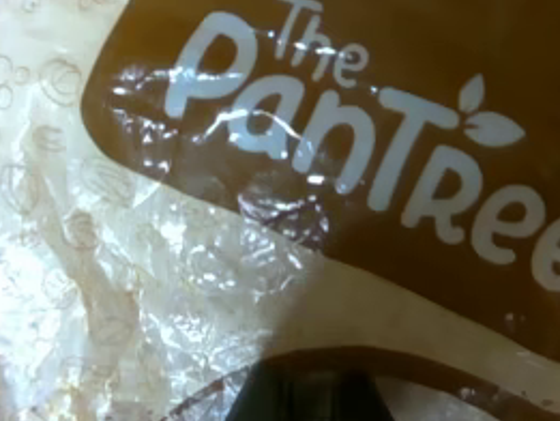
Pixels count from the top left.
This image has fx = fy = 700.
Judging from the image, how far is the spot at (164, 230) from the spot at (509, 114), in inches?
2.1 inches
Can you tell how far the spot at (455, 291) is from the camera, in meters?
0.099 meters
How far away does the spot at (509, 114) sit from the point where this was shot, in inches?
3.7 inches
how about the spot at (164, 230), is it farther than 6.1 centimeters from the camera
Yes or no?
yes
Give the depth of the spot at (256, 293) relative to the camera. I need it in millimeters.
103 millimeters
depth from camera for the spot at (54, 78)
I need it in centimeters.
11.5 centimeters
